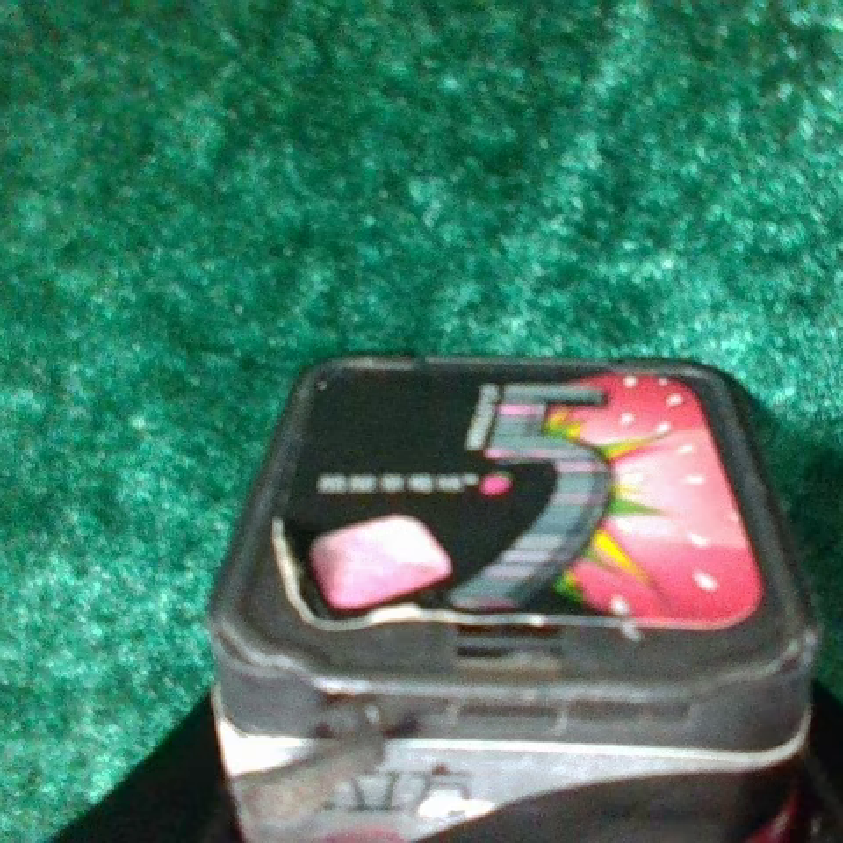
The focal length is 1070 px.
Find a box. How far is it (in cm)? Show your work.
Position in the image: (511, 589)
Edges: (213, 600), (810, 600)
Apparent size = 810 - 213 = 597 px
True size ~ 4.1 cm
Depth = focal length * true size / apparent size = 1070 * 4.1 / 597 = 7.3 cm
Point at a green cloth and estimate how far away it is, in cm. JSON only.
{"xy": [176, 202], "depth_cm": 9.7}
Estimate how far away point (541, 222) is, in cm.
9.5
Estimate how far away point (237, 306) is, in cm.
10.2
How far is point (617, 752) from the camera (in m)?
0.071
